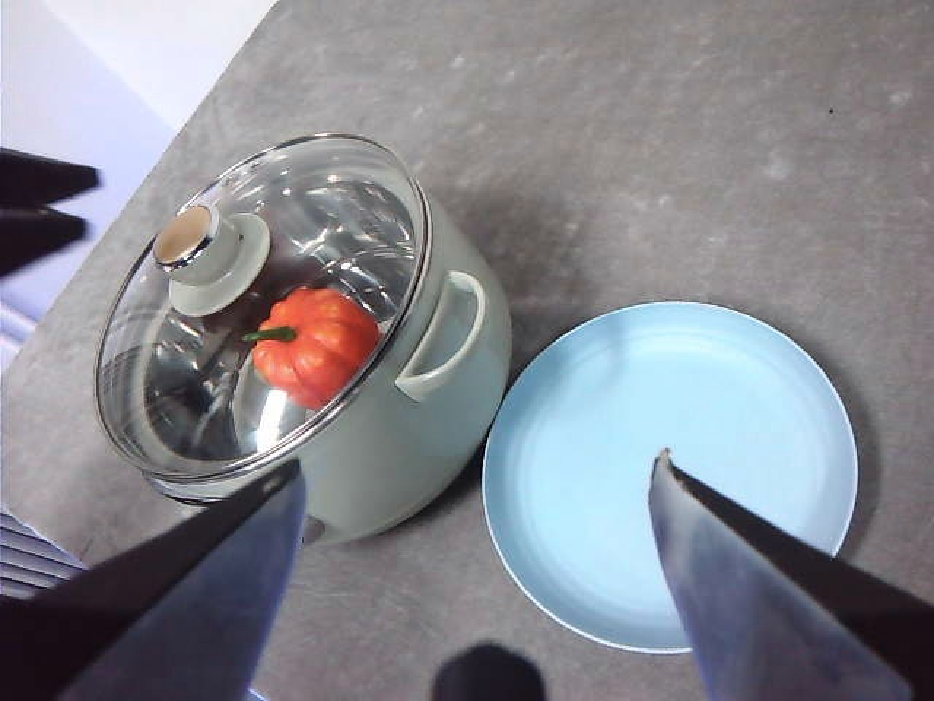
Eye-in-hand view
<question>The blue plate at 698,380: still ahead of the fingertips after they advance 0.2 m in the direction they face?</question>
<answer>Yes.</answer>
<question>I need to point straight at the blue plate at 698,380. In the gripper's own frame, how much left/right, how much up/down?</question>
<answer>0.132 m to the right / 0.088 m down.</answer>
